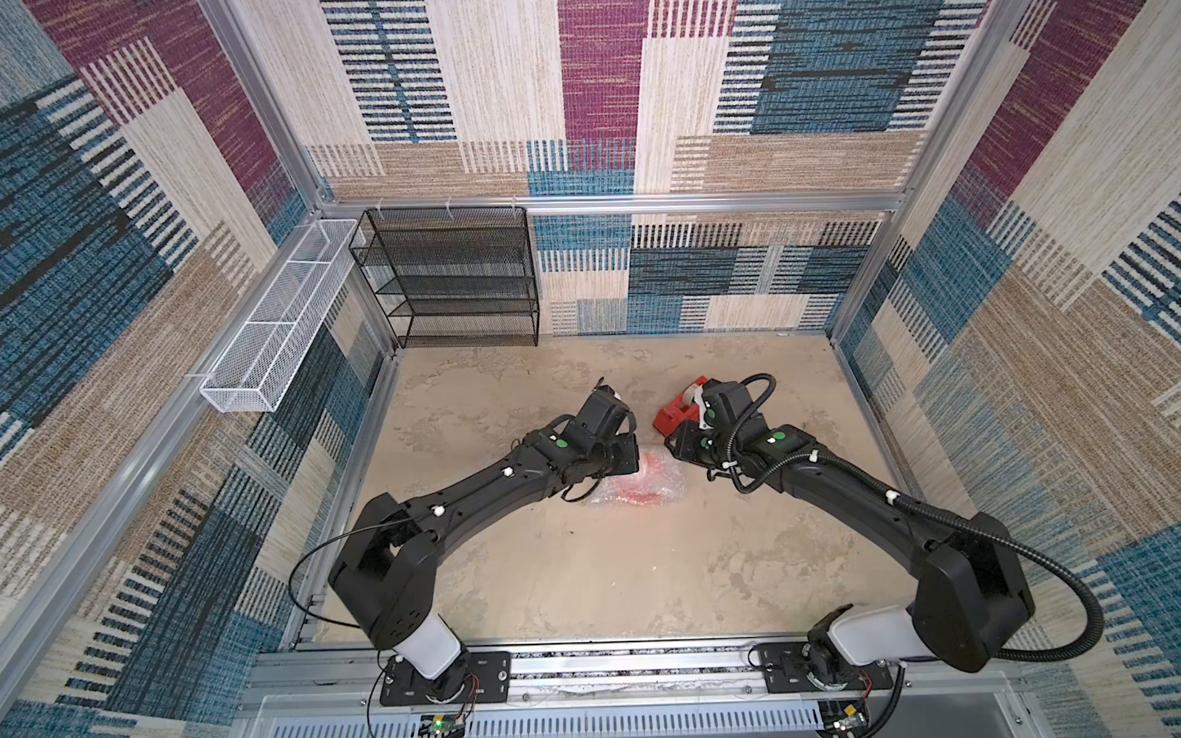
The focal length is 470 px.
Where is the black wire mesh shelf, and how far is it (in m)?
(448, 277), 1.118 m
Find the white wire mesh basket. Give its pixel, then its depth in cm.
(259, 366), 72.1 cm
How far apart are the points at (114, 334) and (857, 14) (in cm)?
112.0
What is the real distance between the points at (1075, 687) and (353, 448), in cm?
134.8
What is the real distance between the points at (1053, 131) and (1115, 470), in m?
0.472
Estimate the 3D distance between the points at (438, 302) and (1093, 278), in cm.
118.6
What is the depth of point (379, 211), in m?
0.933
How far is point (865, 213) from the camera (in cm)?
101.0
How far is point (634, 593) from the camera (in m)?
0.832
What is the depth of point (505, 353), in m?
1.205
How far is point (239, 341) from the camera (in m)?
0.706
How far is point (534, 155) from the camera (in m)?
0.895
